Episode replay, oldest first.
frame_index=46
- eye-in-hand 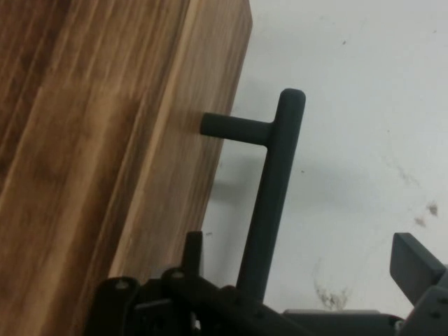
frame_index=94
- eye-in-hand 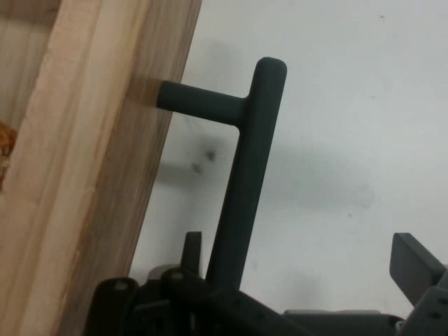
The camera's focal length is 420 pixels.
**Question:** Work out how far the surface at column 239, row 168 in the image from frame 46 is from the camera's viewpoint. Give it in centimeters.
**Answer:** 30.1

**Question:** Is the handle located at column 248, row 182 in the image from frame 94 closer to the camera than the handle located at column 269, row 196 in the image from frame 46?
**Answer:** Yes.

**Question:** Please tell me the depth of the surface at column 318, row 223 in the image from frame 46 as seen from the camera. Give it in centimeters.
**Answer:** 28.1

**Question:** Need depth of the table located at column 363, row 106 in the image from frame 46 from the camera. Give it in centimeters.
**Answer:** 29.7

